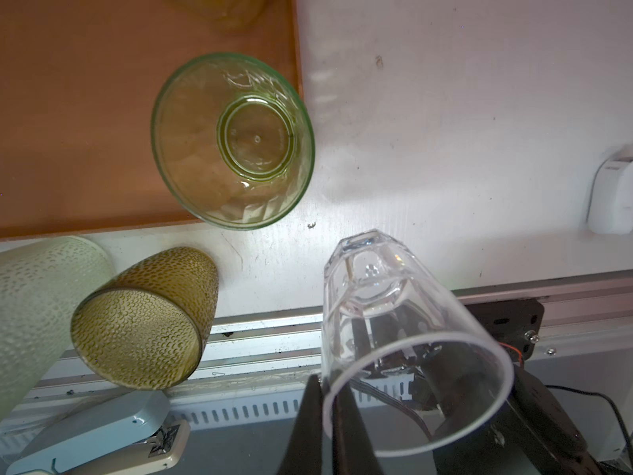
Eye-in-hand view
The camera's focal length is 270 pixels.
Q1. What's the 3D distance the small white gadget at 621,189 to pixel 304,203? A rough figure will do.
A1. about 0.25 m

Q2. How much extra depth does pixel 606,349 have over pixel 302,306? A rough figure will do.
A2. about 0.04 m

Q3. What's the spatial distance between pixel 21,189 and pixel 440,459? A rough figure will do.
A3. about 0.33 m

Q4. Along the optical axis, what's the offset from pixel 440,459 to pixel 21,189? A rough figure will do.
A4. about 0.04 m

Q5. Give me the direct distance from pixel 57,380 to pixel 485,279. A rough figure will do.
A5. about 0.43 m

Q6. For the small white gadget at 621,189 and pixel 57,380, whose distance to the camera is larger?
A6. pixel 57,380

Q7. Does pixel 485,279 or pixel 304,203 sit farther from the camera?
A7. pixel 485,279

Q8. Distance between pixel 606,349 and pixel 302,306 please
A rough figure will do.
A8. about 0.35 m

